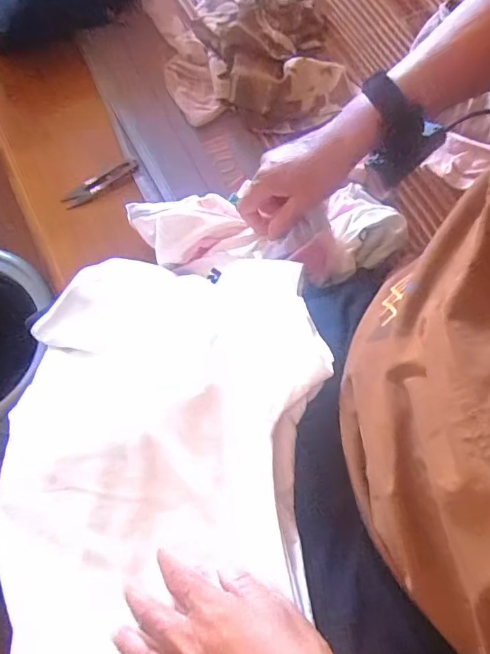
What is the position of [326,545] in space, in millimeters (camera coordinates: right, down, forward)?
(79, 212, 462)

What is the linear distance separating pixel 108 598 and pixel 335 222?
0.411 metres

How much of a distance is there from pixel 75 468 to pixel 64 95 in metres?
0.580

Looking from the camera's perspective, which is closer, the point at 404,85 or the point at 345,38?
the point at 404,85

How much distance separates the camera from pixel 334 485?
1.601ft

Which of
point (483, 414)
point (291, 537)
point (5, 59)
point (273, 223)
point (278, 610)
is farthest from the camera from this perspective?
point (5, 59)

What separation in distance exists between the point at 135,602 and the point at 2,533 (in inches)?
5.45

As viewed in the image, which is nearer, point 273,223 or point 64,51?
point 273,223

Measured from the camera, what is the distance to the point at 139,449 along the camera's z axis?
0.375 metres

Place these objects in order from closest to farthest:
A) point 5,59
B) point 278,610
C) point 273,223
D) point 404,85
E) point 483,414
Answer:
point 483,414 < point 278,610 < point 404,85 < point 273,223 < point 5,59

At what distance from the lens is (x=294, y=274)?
445 millimetres

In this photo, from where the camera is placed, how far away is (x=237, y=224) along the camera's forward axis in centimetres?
50.0

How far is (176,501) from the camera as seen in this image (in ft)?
1.201

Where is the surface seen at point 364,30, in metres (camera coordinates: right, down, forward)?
(0.178, -0.442, 0.711)

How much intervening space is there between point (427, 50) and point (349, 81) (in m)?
0.262

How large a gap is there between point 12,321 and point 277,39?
592mm

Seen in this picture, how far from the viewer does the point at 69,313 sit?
1.590ft

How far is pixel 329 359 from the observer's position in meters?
0.361

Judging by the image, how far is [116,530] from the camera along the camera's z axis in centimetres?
36.6

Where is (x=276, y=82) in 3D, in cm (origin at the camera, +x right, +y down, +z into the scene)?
(4.0, -31.0, 60.3)

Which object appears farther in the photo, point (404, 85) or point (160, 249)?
point (160, 249)

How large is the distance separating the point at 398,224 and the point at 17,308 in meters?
0.604

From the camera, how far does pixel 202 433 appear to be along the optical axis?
372 mm
